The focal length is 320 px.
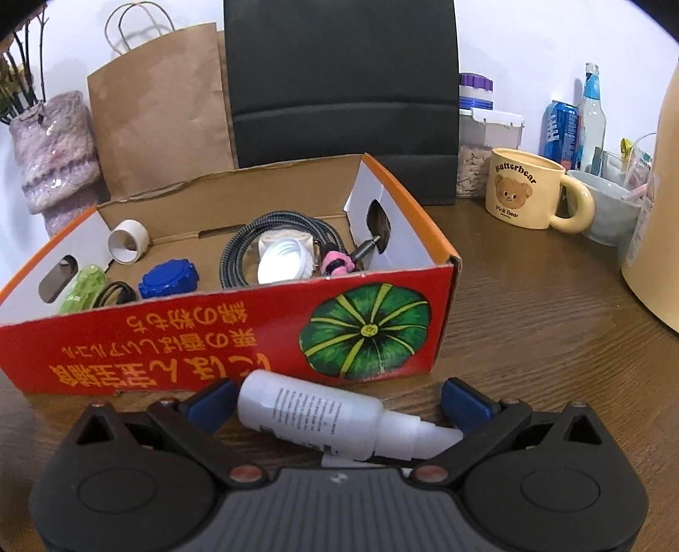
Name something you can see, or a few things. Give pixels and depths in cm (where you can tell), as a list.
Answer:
- coiled grey cable (238, 250)
- red cardboard box (212, 336): 13.1 cm
- blue cap (167, 277): 23.4 cm
- green bottle (83, 288): 21.3 cm
- white spray bottle (322, 418): 12.1 cm
- black paper bag (340, 94): 27.9 cm

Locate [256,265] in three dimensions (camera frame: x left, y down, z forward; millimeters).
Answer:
(70, -34, 254)

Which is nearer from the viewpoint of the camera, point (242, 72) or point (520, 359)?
point (520, 359)

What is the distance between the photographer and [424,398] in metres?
0.157

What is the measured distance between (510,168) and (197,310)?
334 mm

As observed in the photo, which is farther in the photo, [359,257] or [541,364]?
[359,257]

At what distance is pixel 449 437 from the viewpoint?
0.372ft

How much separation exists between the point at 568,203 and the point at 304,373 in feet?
1.182

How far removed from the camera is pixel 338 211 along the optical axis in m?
0.335

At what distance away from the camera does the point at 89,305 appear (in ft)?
0.688

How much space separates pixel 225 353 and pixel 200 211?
241 mm

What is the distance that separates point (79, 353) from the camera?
0.420 ft

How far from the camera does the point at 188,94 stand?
0.282m

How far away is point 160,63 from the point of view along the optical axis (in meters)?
0.250

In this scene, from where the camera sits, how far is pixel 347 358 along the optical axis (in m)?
0.149

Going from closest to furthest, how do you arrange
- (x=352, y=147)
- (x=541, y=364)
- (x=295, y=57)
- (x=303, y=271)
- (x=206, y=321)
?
(x=206, y=321), (x=541, y=364), (x=303, y=271), (x=295, y=57), (x=352, y=147)

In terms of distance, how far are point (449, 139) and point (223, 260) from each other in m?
0.284

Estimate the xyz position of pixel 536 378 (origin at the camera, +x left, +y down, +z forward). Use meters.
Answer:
(-0.115, 0.043, 0.158)
